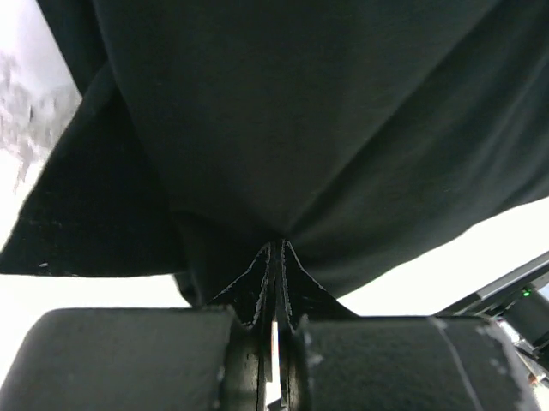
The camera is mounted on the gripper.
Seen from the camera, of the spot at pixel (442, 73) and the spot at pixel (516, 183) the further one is the spot at pixel (516, 183).
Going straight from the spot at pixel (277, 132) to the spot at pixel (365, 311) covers 0.224 metres.
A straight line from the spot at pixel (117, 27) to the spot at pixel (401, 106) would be 0.101 metres long.
